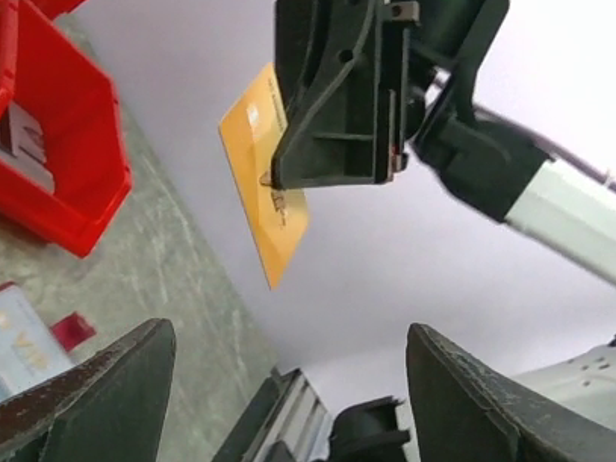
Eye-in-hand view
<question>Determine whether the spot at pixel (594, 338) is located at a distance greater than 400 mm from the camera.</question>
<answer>Yes</answer>
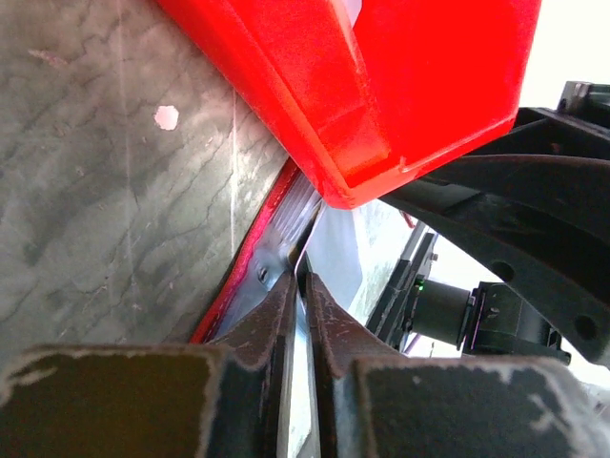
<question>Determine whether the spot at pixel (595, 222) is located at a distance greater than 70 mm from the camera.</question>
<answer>Yes</answer>
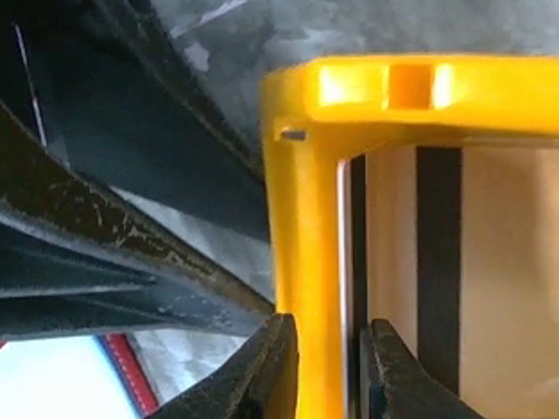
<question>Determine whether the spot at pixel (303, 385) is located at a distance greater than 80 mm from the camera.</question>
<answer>Yes</answer>
